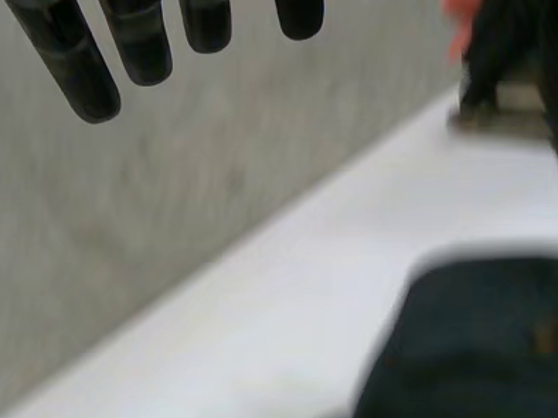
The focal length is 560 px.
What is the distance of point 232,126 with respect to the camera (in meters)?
0.711

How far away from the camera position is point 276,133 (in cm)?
74.3

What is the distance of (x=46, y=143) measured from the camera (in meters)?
0.606

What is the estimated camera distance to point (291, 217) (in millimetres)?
715

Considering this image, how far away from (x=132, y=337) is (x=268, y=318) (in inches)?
7.95

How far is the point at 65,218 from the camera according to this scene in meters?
0.616

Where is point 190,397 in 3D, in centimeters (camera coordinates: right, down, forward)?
(-6.8, 14.6, 42.6)

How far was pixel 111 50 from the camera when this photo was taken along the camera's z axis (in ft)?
2.074

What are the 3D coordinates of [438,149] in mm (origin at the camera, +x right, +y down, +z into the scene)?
(192, -71, 663)

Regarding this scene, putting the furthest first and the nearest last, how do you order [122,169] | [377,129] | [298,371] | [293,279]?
[377,129] → [122,169] → [293,279] → [298,371]

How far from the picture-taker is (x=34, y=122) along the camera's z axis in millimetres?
600

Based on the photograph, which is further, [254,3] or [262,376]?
[254,3]

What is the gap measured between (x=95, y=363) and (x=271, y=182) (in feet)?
1.013

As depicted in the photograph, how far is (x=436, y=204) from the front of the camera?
0.522m

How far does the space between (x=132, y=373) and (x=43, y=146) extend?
0.849 ft

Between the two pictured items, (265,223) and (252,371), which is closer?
(252,371)

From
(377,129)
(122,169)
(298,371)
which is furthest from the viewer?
(377,129)

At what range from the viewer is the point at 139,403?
46.0 centimetres

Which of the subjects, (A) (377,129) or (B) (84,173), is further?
(A) (377,129)

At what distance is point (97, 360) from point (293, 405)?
32.4cm

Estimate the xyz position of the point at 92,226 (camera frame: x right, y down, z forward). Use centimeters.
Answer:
(-20.6, 2.0, 63.0)

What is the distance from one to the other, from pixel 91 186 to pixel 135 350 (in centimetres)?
18.9

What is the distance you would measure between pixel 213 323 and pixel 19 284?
0.723 feet
